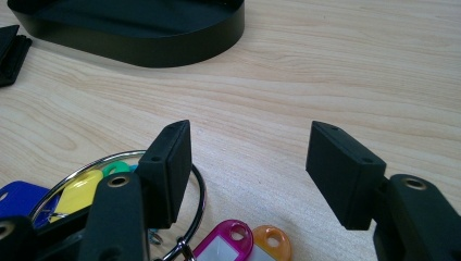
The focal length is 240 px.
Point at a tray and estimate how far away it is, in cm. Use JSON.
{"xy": [163, 37], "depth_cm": 19.3}
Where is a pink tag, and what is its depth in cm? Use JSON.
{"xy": [226, 241], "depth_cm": 11.1}
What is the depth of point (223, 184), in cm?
13.7
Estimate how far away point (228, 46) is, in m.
0.230
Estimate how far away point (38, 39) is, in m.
0.265
